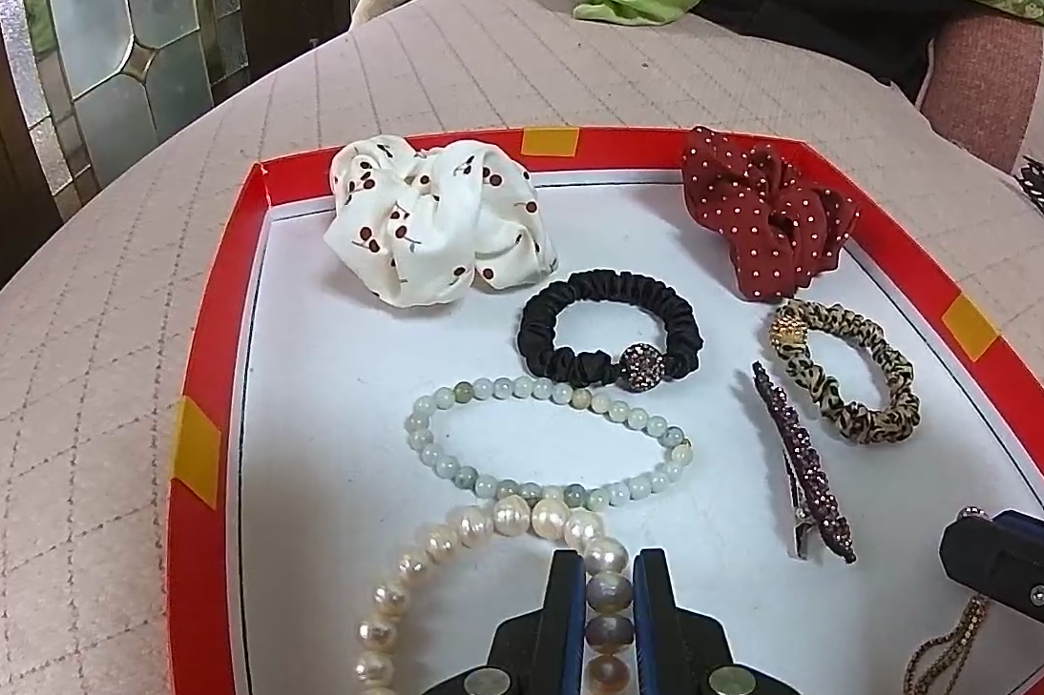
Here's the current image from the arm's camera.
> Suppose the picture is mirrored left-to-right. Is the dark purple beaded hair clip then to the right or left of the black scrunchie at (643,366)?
Left.
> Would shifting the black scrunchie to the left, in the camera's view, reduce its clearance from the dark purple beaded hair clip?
No.
